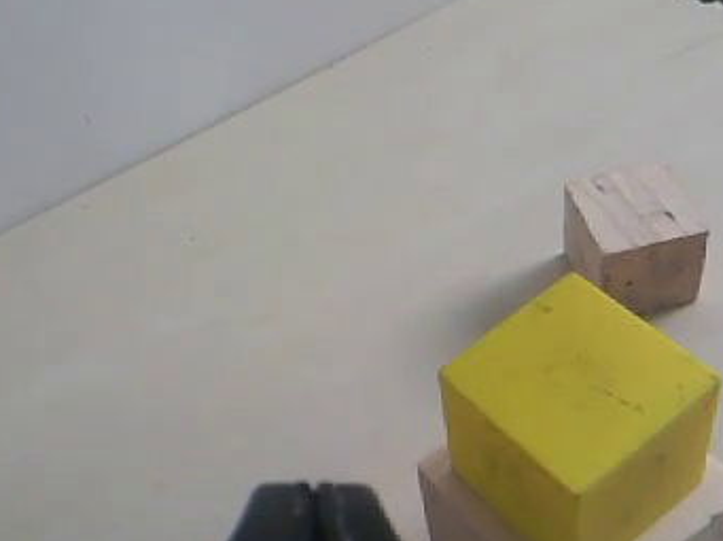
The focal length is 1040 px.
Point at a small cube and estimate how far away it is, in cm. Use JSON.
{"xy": [635, 225], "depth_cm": 47.2}
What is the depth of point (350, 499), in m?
0.112
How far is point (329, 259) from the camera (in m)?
0.552
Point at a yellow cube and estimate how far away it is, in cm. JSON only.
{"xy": [577, 410], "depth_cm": 30.9}
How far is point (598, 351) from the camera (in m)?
0.321
